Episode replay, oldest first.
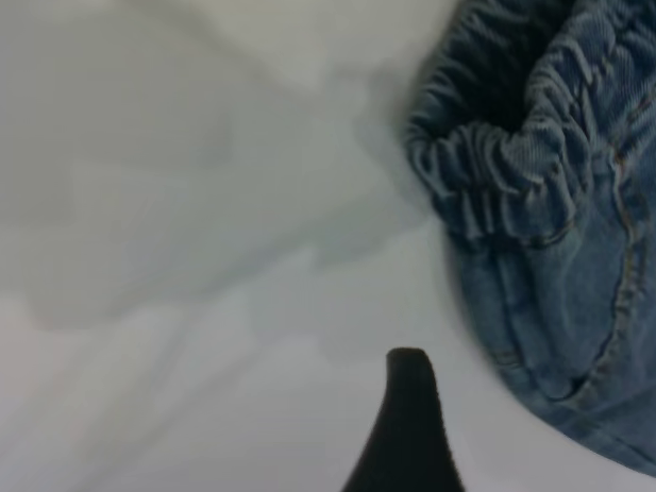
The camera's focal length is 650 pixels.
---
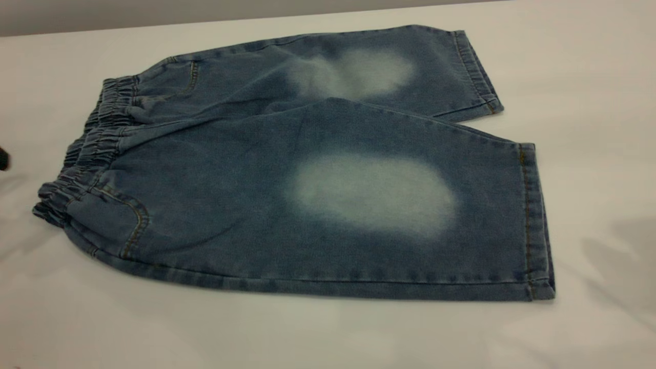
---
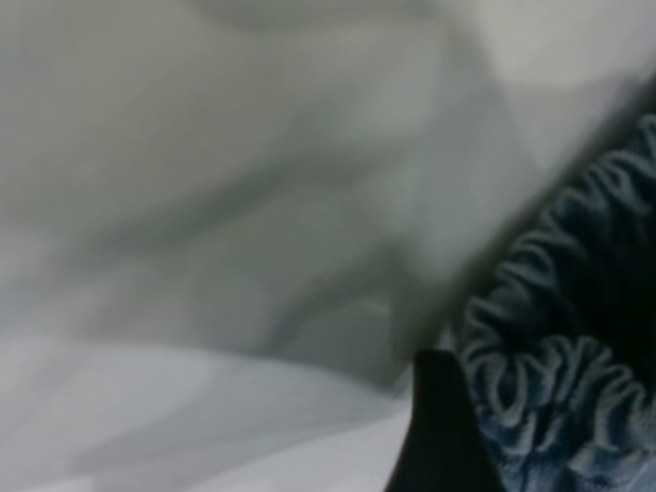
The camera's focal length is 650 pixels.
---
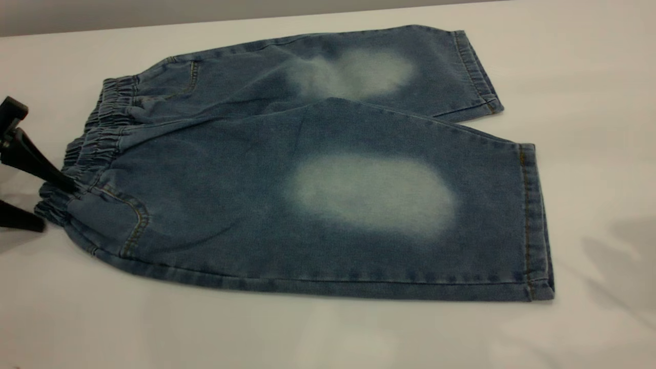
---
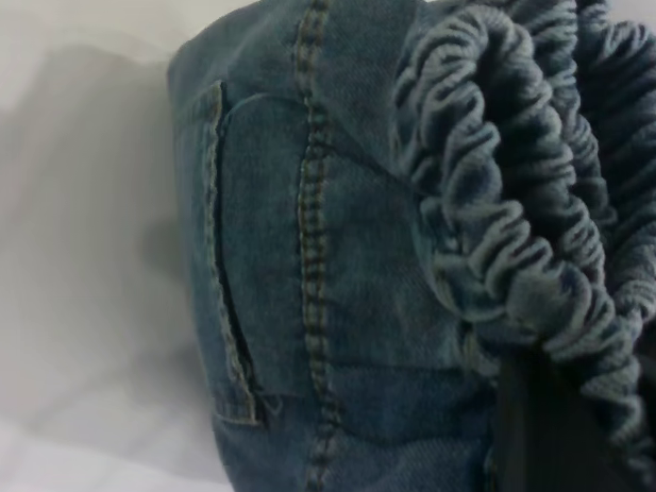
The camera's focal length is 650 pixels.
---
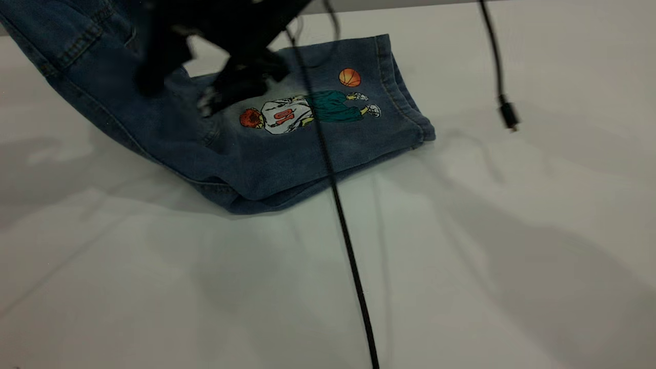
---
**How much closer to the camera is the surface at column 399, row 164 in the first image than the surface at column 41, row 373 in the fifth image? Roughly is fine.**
93 mm

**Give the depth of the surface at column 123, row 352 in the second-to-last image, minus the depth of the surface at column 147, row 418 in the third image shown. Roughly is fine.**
207 mm

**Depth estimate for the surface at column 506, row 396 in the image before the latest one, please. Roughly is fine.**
~111 mm

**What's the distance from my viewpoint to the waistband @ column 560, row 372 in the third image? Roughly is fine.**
~110 mm

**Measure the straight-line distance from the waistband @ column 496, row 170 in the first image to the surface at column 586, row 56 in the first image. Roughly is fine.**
~36 mm

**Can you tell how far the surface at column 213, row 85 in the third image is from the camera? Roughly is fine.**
~68 mm

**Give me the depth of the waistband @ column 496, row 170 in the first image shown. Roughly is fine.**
~162 mm

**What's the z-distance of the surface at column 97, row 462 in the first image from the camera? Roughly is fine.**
~186 mm

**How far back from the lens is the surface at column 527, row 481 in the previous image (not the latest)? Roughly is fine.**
~83 mm

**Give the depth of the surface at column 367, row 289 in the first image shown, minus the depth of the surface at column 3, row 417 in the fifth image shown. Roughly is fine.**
-69 mm

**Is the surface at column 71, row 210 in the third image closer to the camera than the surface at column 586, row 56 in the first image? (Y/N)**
Y

